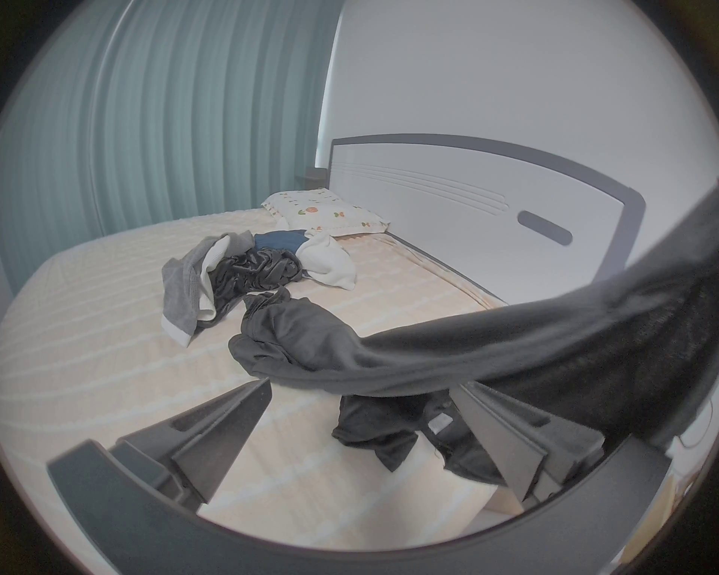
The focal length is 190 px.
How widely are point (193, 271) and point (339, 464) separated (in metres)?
0.37

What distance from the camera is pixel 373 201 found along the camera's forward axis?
35.27 inches

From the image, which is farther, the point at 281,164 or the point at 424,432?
the point at 281,164

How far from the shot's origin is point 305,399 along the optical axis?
0.815 feet

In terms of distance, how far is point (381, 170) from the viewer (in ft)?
2.62

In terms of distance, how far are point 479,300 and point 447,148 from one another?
507 mm

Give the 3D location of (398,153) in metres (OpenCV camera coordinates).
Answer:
(0.164, -0.553, 0.696)

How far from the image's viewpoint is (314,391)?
262 millimetres

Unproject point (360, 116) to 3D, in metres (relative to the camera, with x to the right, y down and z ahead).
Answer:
(0.010, -0.927, 0.848)

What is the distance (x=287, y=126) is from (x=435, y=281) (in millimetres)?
1510

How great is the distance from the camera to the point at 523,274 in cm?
43.4

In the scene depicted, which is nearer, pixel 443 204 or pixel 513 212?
pixel 513 212

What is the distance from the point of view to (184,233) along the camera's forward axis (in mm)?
659

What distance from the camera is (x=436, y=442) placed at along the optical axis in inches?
8.12

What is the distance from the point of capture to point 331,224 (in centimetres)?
74.4

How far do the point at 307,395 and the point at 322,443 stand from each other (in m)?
0.07

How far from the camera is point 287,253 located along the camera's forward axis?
0.45 m

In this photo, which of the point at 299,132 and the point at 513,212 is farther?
the point at 299,132

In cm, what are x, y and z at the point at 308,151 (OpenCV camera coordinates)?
(-40.1, -109.5, 134.2)

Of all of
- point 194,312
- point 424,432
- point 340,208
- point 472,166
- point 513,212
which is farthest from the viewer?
point 340,208

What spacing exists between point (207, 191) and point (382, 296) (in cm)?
145.2

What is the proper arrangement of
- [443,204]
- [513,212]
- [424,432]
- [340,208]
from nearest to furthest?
1. [424,432]
2. [513,212]
3. [443,204]
4. [340,208]

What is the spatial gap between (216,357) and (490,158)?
2.636ft
